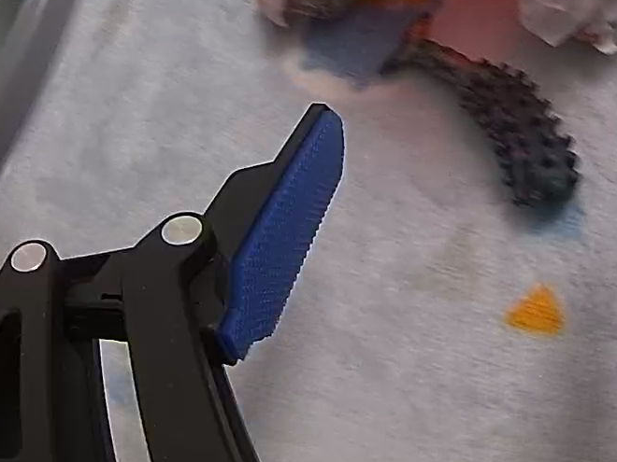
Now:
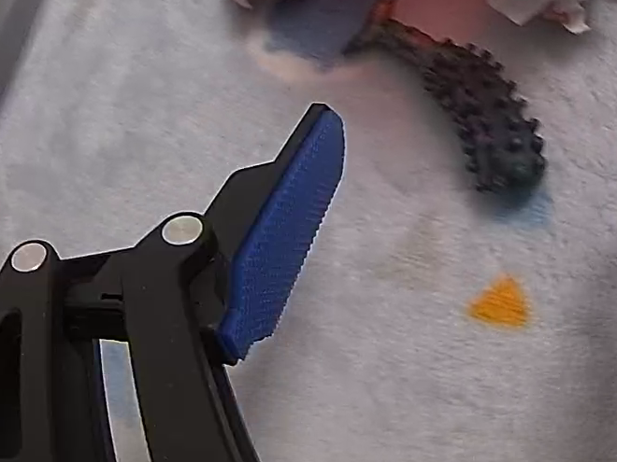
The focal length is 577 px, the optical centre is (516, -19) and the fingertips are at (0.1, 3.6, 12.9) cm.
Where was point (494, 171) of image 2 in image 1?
[530, 185]
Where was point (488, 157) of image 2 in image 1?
[524, 172]
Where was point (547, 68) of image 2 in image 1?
[579, 87]
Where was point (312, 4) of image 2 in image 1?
[348, 23]
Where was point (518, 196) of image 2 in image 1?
[552, 209]
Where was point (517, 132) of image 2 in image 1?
[551, 148]
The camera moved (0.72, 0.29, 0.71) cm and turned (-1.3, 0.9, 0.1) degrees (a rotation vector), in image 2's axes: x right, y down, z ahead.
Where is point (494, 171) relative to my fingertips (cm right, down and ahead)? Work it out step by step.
Match in image 1: (530, 185)
Lens distortion: too large to triangulate
Depth by eye ≈ 14.0 cm
Right of the camera ≈ -0.6 cm
Down from the camera ≈ 4.8 cm
Offset = (right, down, depth) - fingertips = (-0.6, 4.8, 14.0) - (0.1, 3.6, 12.9) = (-0.7, 1.2, 1.1) cm
Is that point where the fingertips would close? maybe
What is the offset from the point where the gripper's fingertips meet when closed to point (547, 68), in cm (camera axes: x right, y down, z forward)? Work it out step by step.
Match in image 1: (579, 87)
Lens distortion: small
Without the rotation = (579, 87) rotated by (1.3, -0.9, -0.1) degrees = (570, 73)
Shift in x = 570 - 547 = 23 px
Pixels from centre = 570 - 516 = 54 px
Depth = (focal length · move right - pixels from centre · move ahead) / shift = (577 · 0.72 - 54 · 0.71) / 23 = (415.44 - 38.34) / 23 = 377.1 / 23 = 16.4 cm
Right of the camera = (x - centre x) · depth / focal length = (547 - 516) · 16.4 / 577 = 0.9 cm
Down from the camera = (y - centre y) · depth / focal length = (68 - (-19)) · 16.4 / 577 = 2.5 cm
Offset = (right, down, depth) - fingertips = (0.9, 2.5, 16.4) - (0.1, 3.6, 12.9) = (0.8, -1.1, 3.5) cm
Is that point where the fingertips would close? no
